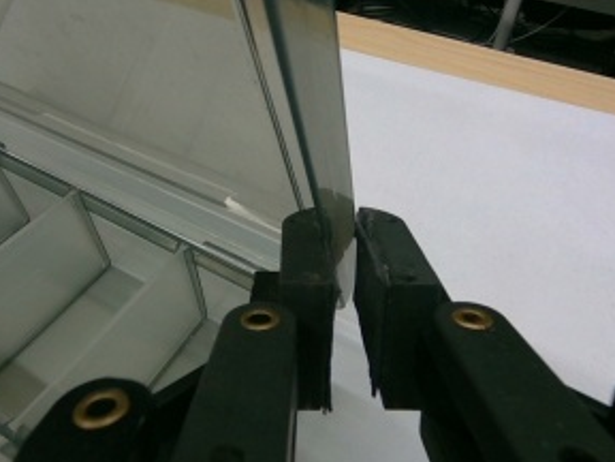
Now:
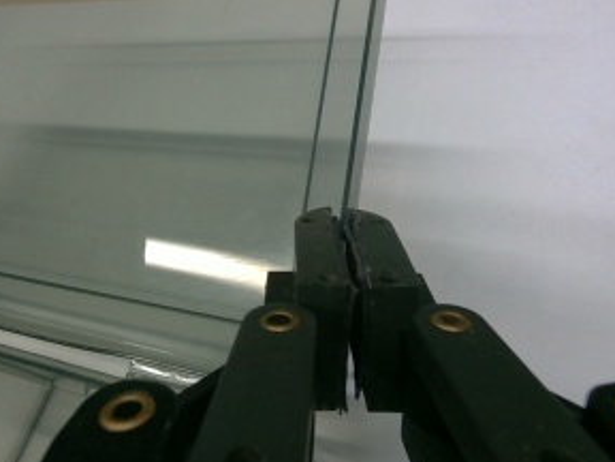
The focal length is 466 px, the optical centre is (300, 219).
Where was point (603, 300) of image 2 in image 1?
[560, 331]
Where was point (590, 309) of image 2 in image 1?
[549, 334]
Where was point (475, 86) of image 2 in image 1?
[500, 165]
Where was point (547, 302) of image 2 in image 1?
[519, 321]
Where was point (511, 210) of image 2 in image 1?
[507, 254]
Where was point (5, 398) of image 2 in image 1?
[77, 256]
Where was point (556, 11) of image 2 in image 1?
[573, 135]
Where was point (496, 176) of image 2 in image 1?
[501, 228]
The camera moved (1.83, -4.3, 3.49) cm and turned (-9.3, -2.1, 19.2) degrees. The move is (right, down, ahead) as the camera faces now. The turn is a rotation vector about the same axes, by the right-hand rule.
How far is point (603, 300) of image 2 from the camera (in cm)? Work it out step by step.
Same point in image 1: (560, 331)
Lens distortion: small
Without the rotation = (560, 331) rotated by (9.3, 2.1, -19.2) degrees = (590, 162)
Disparity in y = 162 - 300 = -138 px
Pixels from centre = 162 - 219 = -57 px
Depth = (focal length * move down - pixels from centre * move ahead) / disparity = (466 * (-4.3) - (-57) * 3.49) / (-138) = (-2003.8 - (-198.93)) / (-138) = -1804.87 / (-138) = 13.1 cm
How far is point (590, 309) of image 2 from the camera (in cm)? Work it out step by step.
Same point in image 1: (549, 334)
Lens distortion: small
Without the rotation = (549, 334) rotated by (9.3, 2.1, -19.2) degrees = (580, 168)
Disparity in y = 168 - 309 = -141 px
Pixels from centre = 168 - 219 = -51 px
Depth = (focal length * move down - pixels from centre * move ahead) / disparity = (466 * (-4.3) - (-51) * 3.49) / (-141) = (-2003.8 - (-177.99)) / (-141) = -1825.81 / (-141) = 12.9 cm
